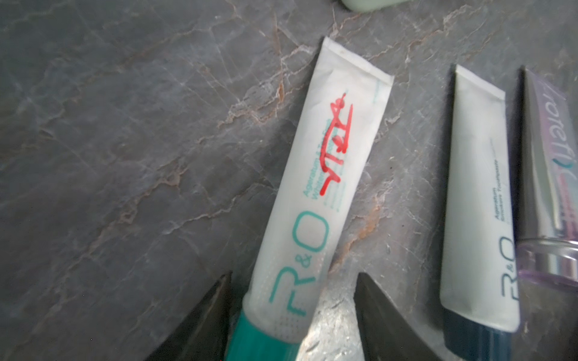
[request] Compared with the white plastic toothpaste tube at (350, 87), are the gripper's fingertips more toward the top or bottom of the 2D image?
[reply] bottom
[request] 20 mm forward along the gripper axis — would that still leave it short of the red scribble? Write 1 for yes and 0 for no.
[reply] 1
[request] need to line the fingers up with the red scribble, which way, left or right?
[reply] right
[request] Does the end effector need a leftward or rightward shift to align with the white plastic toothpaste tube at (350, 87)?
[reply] right
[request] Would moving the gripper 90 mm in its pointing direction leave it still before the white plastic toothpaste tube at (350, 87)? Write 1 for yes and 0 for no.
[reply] 0
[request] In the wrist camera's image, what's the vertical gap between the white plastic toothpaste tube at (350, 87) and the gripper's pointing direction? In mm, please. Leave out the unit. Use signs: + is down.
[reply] -79
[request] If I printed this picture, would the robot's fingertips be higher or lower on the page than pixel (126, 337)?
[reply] higher
